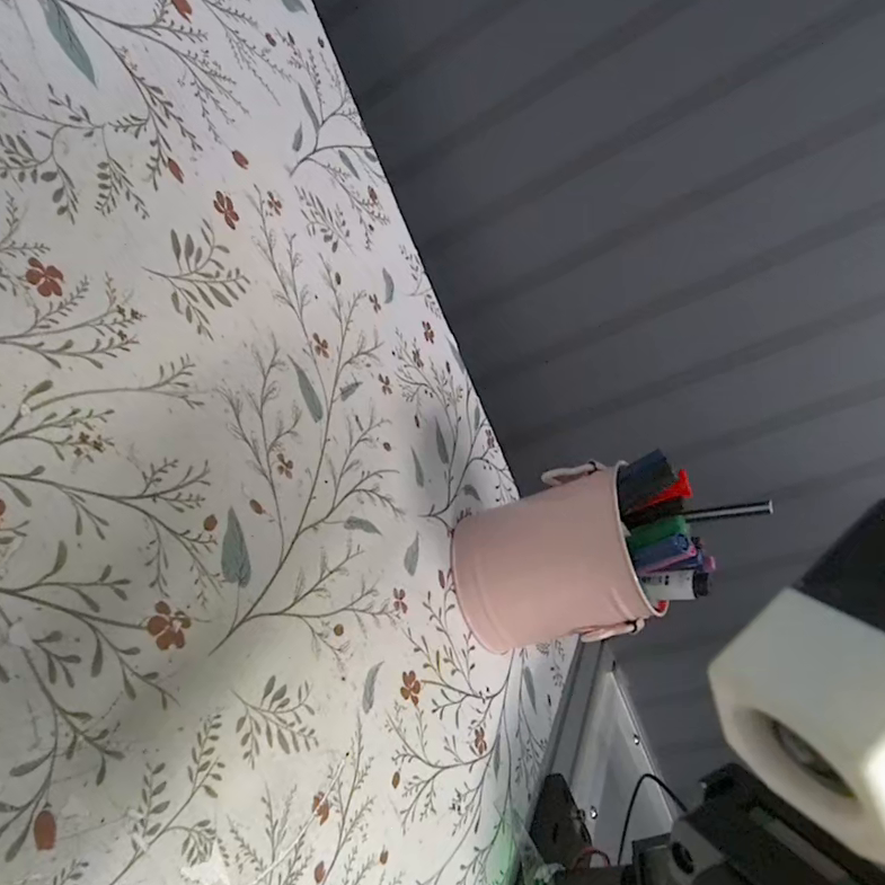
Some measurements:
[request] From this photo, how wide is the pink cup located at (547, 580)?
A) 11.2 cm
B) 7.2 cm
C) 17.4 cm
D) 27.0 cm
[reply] A
